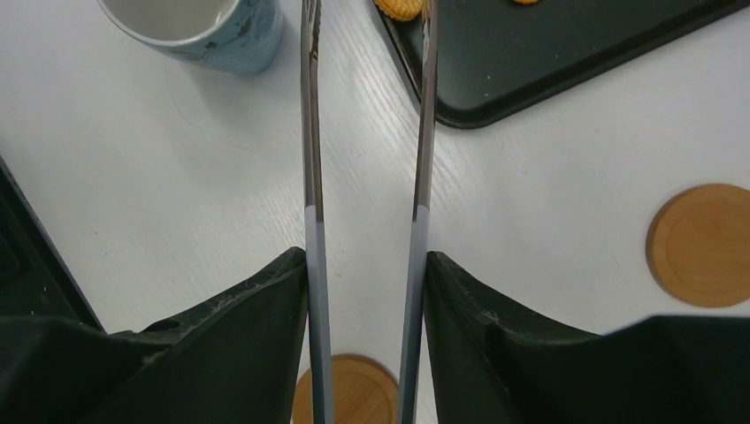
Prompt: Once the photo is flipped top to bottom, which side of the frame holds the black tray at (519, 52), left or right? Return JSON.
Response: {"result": "right"}

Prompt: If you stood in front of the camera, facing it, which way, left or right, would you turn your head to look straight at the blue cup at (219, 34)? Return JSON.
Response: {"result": "right"}

